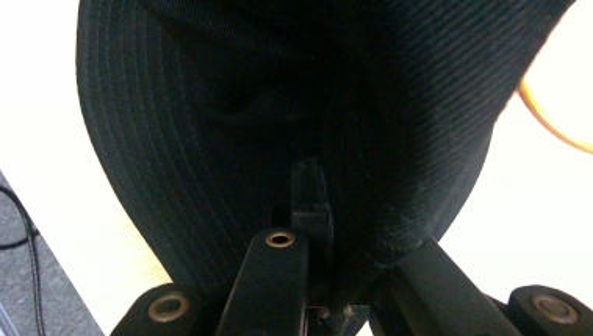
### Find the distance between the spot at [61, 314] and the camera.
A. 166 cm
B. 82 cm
B.

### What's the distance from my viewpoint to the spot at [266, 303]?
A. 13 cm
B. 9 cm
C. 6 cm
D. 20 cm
C.

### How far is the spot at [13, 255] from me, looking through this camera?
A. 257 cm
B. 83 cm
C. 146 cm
B.

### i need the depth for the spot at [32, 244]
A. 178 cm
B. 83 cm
B.

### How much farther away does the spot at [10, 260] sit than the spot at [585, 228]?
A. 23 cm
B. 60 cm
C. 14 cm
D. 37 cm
B.

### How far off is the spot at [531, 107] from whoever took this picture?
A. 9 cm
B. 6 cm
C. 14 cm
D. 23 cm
D.

